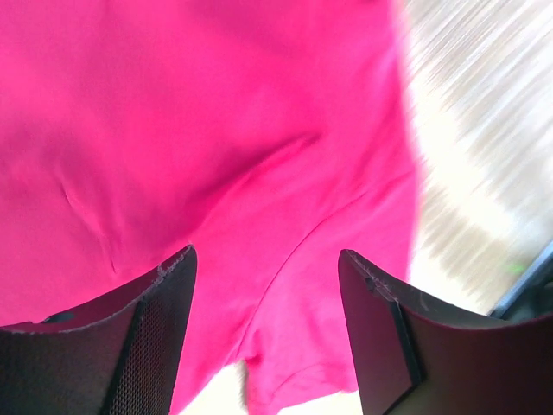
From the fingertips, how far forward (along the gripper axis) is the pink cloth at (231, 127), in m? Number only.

0.088

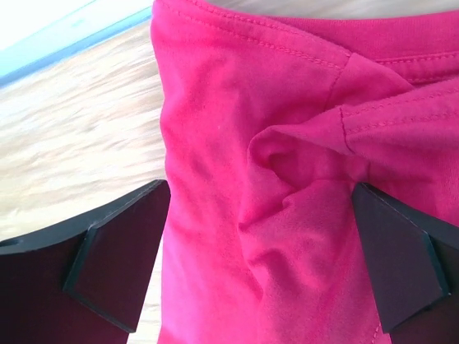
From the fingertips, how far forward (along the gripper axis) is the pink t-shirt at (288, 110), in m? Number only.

0.027

